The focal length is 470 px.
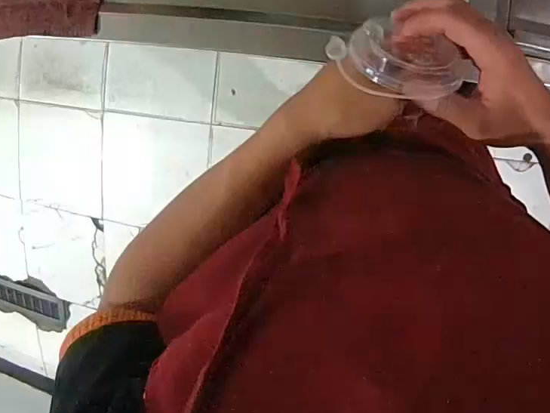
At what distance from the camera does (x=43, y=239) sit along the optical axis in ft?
5.594

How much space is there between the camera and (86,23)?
0.593 m

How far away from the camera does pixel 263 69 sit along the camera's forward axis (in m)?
1.421

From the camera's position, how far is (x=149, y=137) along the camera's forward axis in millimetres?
1540

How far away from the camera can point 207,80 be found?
1.441 metres

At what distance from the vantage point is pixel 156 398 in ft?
0.693

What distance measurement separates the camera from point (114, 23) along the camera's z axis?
593 mm
